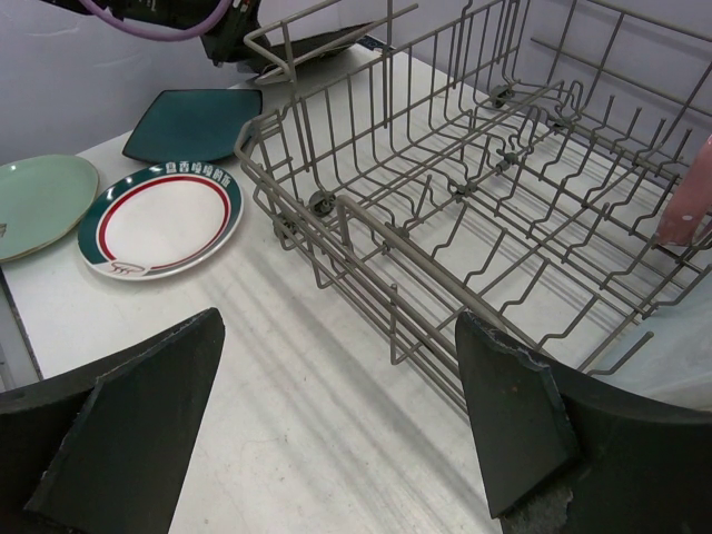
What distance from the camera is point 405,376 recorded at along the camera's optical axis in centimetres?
41.3

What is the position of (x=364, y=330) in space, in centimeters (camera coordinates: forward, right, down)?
(44.6, 0.8, 5.9)

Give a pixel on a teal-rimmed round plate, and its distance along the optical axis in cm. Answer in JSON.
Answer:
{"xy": [162, 220], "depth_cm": 54.7}

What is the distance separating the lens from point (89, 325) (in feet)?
1.527

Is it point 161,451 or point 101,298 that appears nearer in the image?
point 161,451

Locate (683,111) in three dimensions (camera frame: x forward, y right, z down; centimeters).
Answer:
(49.4, 37.5, -18.5)

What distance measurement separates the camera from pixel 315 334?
446 millimetres

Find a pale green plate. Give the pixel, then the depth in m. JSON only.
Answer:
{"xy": [40, 200], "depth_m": 0.582}

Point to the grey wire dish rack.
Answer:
[467, 167]

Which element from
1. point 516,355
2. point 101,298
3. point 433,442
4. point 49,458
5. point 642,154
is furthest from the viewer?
point 642,154

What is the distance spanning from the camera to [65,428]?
0.068m

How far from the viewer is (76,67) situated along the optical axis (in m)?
0.616

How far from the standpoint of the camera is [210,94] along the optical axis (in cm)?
69.0

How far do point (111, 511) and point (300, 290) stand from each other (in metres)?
0.398

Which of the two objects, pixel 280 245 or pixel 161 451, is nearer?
pixel 161 451

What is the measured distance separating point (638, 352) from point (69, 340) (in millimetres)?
528

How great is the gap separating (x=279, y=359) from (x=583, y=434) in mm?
383

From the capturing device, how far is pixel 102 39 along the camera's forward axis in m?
0.618

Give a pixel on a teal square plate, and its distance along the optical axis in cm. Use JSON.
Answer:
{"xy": [195, 120], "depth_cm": 65.2}

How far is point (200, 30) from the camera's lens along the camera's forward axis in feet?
1.579
